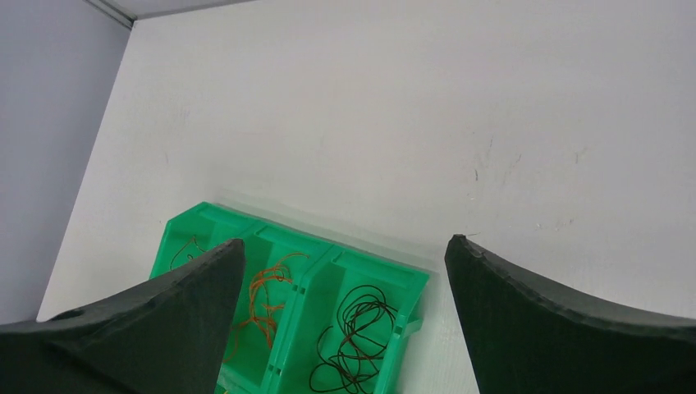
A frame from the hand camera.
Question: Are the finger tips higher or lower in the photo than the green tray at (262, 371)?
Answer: The finger tips are higher in the photo.

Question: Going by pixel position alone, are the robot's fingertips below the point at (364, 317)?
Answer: No.

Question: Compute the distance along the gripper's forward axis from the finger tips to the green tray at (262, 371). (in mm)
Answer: Roughly 28mm ahead of the tips.

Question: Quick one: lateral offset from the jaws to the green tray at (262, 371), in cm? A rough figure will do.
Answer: Around 10cm to the left.

